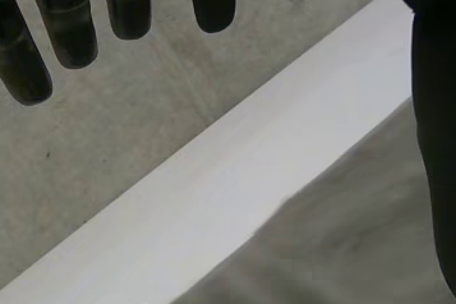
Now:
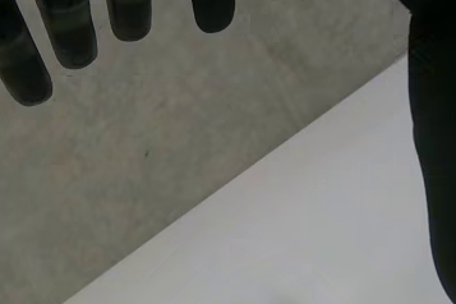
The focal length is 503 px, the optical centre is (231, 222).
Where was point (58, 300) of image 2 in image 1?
out of view
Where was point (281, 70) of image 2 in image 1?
[186, 65]
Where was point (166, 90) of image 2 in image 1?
[66, 86]
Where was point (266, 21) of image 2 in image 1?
[168, 15]
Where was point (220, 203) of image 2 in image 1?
[129, 202]
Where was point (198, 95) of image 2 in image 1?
[101, 91]
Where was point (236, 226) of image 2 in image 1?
[146, 223]
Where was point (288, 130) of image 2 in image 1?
[196, 126]
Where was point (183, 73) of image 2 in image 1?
[83, 68]
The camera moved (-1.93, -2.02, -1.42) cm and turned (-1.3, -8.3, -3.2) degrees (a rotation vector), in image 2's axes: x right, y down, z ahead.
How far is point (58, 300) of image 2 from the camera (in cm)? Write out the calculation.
In image 1: out of view, so can't triangulate
Estimated depth ≈ 70.4 cm
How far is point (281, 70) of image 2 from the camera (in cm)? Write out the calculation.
In image 1: (186, 65)
Lens distortion: small
Corrected for the turn = (186, 65) rotated by (1.3, 8.3, 3.2) degrees = (268, 52)
Shift in y = 52 − 70 = -18 px
Pixels from centre = 52 − 222 = -170 px
Depth = (focal length × move down − pixels from centre × move ahead) / shift = (503 × (-2.02) − (-170) × (-1.42)) / (-18) = (-1016.06 − 241.4) / (-18) = -1257.46 / (-18) = 69.9 cm
